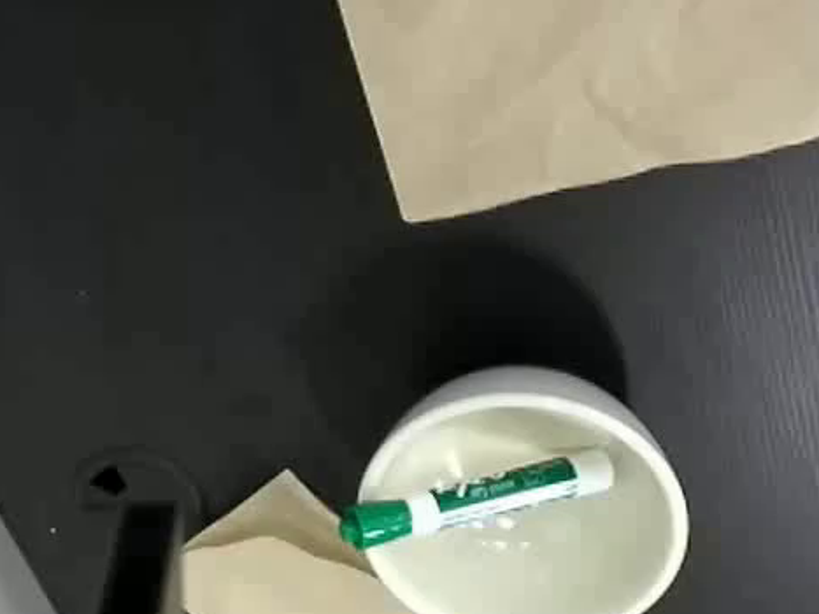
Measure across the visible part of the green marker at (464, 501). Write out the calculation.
Real size ≈ 11.8 cm
Edge pixels: (341, 531), (610, 467)
Size in pixels = sqrt((610 - 341)^2 + (531 - 467)^2) = 277 px
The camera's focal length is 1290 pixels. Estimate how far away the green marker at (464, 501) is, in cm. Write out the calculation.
Distance from the camera = focal length * real size / size in pixels = 1290 * 11.8 / 277 = 55.0 cm
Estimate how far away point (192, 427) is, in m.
0.597
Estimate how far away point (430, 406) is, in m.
0.502
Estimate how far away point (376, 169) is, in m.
0.506
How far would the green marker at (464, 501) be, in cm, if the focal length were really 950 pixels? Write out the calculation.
Distance from the camera = focal length * real size / size in pixels = 950 * 11.8 / 277 = 40.5 cm
